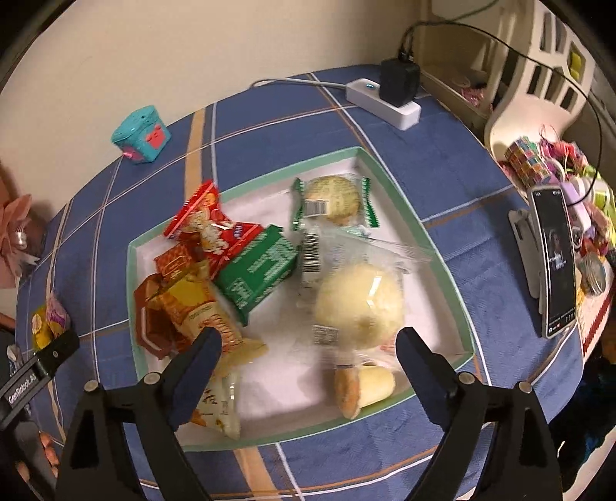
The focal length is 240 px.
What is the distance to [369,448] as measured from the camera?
0.151m

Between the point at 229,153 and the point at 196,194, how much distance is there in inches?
4.34

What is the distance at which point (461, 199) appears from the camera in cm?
22.4

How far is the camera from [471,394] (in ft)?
0.181

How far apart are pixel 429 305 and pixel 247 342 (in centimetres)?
15.8

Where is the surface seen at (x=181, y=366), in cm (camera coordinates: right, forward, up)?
(-4.6, 7.3, -3.7)

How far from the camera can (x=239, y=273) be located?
193 mm

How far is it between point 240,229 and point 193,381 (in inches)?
6.10

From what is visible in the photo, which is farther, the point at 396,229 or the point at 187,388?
the point at 396,229

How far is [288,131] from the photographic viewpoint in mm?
289

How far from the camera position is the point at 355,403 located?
5.36 inches

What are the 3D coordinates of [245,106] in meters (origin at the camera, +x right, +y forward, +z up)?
(-0.107, 0.334, 0.275)

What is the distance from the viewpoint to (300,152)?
27.1cm

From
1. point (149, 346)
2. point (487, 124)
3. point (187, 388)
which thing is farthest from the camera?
point (487, 124)

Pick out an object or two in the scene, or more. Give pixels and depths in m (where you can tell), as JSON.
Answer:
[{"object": "red snack packet", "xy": [208, 223], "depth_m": 0.194}, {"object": "green packet", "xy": [258, 269], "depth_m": 0.191}, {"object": "white power strip", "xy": [385, 113], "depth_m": 0.272}, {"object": "teal box", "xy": [140, 135], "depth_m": 0.270}, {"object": "phone", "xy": [554, 262]}, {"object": "orange-brown packet", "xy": [181, 305], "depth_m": 0.162}]

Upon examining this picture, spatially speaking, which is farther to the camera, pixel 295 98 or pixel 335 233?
pixel 295 98

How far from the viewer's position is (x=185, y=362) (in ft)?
0.247

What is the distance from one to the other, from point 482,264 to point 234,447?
285mm
